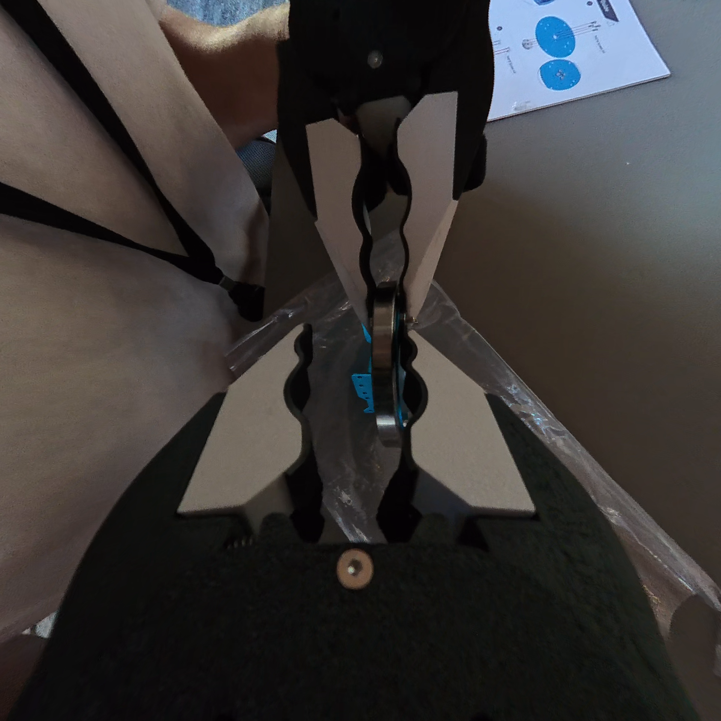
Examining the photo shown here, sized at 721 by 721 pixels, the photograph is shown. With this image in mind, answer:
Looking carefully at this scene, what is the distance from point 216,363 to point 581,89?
1.268 feet

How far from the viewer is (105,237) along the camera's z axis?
15.0cm

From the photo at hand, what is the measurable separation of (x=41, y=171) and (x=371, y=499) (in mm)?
238

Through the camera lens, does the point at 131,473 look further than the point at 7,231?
Yes

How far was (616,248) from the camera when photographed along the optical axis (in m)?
0.23

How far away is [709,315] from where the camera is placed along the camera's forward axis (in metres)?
0.21

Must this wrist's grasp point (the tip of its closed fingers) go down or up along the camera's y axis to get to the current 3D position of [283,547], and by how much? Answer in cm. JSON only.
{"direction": "down", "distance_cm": 4.7}

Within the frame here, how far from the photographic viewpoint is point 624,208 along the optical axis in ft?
0.78

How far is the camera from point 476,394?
92 millimetres

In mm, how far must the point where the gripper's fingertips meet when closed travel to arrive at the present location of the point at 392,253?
123

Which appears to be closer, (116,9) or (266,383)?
(266,383)

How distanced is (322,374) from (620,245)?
0.25 m

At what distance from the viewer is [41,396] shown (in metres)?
0.13

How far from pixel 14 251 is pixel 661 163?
0.42 metres

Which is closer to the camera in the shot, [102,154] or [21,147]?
[21,147]

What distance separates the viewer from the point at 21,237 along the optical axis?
12.3 cm

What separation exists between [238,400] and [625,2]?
485mm

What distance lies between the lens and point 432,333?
0.23 m

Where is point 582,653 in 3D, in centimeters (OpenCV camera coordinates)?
(3.0, 4.0, 4.1)

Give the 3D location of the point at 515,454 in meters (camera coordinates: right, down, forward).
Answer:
(0.038, 0.023, 0.073)

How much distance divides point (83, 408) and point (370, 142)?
0.19m

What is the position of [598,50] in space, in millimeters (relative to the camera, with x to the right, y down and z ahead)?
(215, -279, 273)

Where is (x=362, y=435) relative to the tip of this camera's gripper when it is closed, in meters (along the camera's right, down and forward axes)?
(0.002, 0.069, 0.065)

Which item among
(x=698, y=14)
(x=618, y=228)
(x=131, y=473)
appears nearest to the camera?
(x=131, y=473)

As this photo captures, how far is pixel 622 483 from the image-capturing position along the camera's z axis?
195mm

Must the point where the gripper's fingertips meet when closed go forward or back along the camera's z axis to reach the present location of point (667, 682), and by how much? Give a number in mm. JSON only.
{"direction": "back", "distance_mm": 111}

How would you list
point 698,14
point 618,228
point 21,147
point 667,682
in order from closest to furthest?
1. point 667,682
2. point 21,147
3. point 618,228
4. point 698,14
